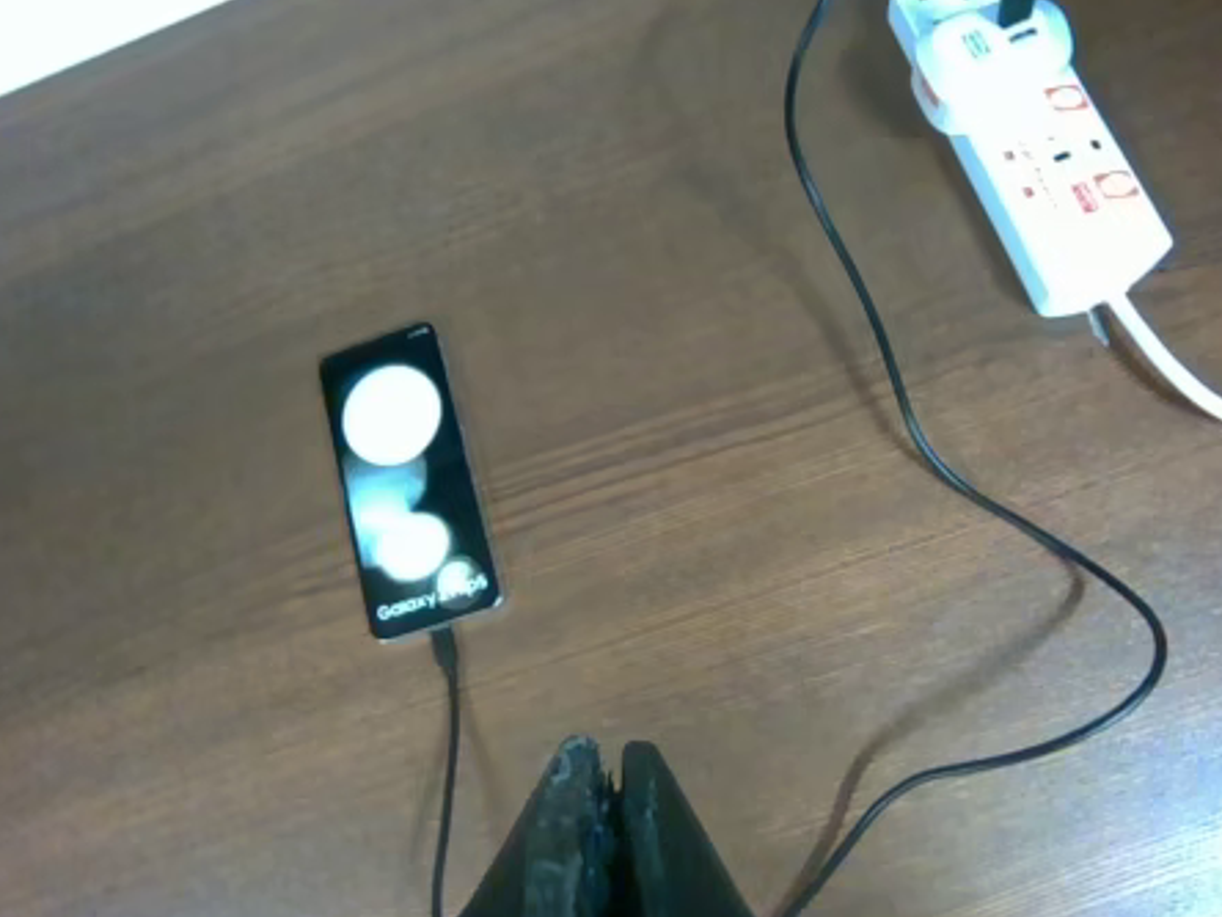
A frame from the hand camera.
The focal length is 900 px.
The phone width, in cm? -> approximately 6.9 centimeters
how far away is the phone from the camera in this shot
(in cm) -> approximately 46.3 centimeters
